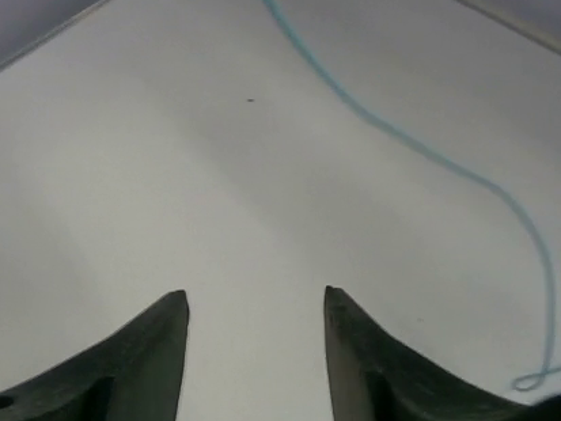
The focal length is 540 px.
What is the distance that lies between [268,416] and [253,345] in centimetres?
5.6

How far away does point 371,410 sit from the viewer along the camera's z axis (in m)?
0.080

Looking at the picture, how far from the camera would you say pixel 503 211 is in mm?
457

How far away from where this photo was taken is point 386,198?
479mm

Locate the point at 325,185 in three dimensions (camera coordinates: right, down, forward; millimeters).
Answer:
(41, -23, 495)

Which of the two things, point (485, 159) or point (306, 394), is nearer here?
point (306, 394)

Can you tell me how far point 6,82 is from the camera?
63.8 centimetres

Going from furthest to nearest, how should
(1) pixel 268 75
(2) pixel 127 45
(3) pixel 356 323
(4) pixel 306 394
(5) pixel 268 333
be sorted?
(2) pixel 127 45, (1) pixel 268 75, (5) pixel 268 333, (4) pixel 306 394, (3) pixel 356 323

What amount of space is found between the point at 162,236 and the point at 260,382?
16.4 cm

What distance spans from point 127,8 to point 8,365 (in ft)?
1.482

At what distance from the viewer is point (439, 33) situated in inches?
22.76

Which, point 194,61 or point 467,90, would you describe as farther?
point 194,61

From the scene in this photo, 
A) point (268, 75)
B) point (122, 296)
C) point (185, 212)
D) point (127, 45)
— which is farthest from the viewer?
point (127, 45)

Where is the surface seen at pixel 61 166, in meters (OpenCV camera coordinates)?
(-0.227, -0.045, 0.554)

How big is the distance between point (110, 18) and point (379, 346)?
673mm

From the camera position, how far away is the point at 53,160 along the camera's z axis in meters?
0.560

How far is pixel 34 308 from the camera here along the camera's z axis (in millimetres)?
471

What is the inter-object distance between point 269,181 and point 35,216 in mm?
234

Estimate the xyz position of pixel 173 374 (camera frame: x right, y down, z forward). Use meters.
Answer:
(-0.025, 0.039, 0.126)

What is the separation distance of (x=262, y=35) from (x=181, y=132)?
0.155 m

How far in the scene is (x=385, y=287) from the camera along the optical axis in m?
0.435

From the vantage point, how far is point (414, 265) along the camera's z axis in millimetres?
441

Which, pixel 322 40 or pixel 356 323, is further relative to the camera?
pixel 322 40
